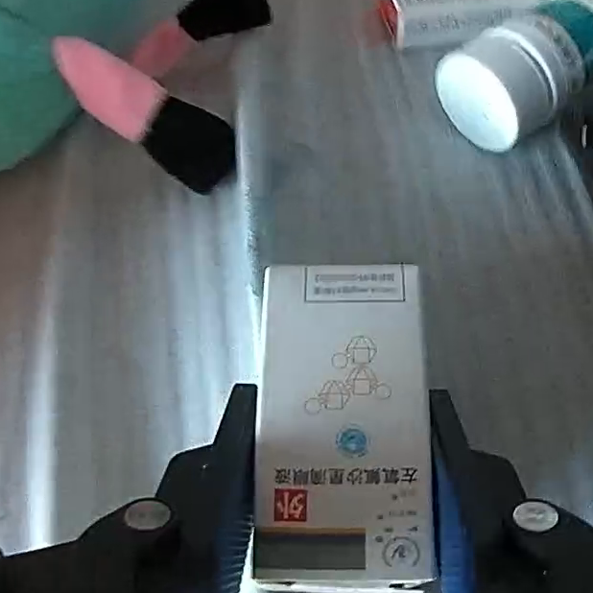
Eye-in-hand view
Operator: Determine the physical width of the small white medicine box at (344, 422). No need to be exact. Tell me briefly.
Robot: Maybe 3 cm.
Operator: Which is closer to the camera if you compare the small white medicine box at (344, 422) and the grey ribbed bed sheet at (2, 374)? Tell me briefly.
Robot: Closer: the small white medicine box
